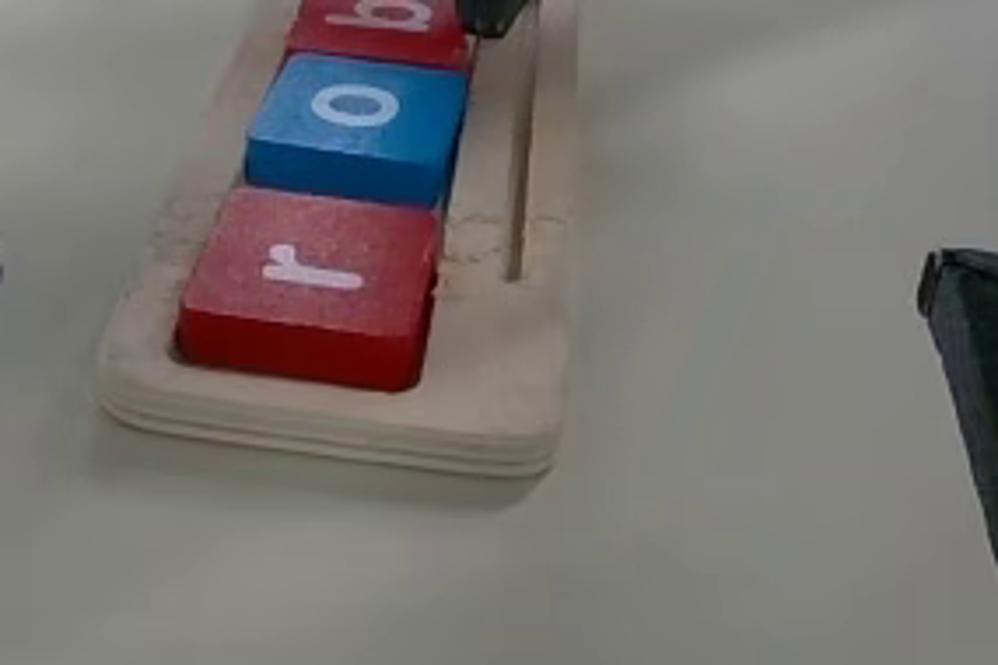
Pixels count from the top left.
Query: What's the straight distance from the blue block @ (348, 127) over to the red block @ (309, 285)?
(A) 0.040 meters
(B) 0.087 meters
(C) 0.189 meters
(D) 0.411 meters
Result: A
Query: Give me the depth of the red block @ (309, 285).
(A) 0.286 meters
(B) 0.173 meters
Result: B
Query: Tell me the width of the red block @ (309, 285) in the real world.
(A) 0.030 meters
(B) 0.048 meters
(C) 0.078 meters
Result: A
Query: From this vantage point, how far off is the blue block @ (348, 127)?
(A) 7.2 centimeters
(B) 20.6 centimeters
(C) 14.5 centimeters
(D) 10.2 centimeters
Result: B
